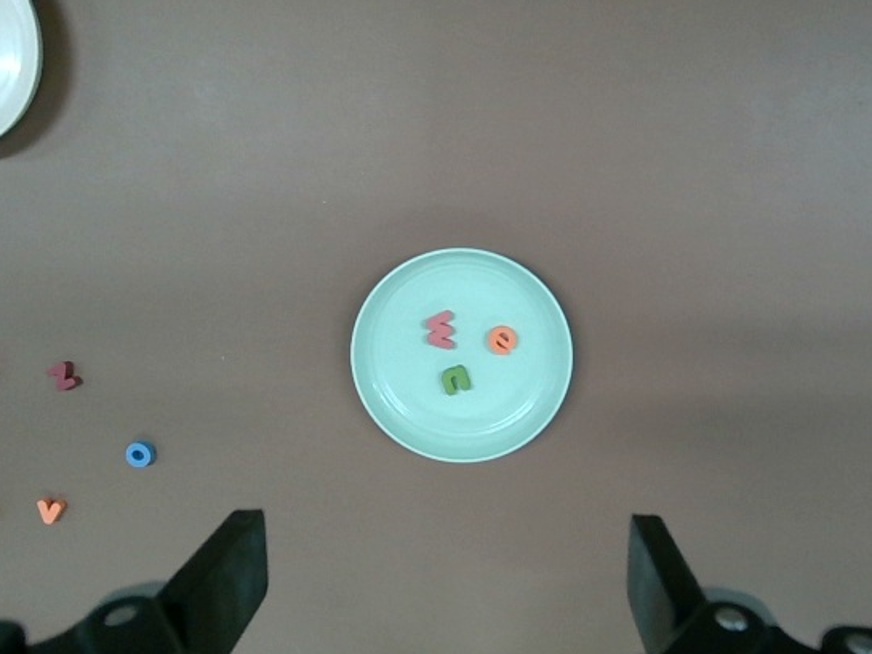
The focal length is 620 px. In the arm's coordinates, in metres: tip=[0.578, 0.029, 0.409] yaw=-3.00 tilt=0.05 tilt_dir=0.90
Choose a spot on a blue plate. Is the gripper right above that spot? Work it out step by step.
Blue plate: pixel (463, 336)
Spot straight below the gripper: (492, 302)
Offset right in the picture ≈ -0.027 m
Offset up in the picture ≈ -0.033 m
Picture right, in the arm's axes = (cos(yaw), sin(yaw)) = (cos(-3.00), sin(-3.00)) = (-0.990, -0.141)
Picture up, in the arm's axes = (-sin(yaw), cos(yaw)) = (0.141, -0.990)
Move = offset right × picture right + offset up × picture up = -0.027 × (-0.990, -0.141) + (-0.033) × (0.141, -0.990) = (0.022, 0.036) m
Target = tip + move = (0.578, 0.029) + (0.022, 0.036) = (0.600, 0.065) m
Distance to move = √(0.022² + 0.036²) = 0.042 m
Lined up (within 0.02 m)? 0.042 ≥ 0.02, so no
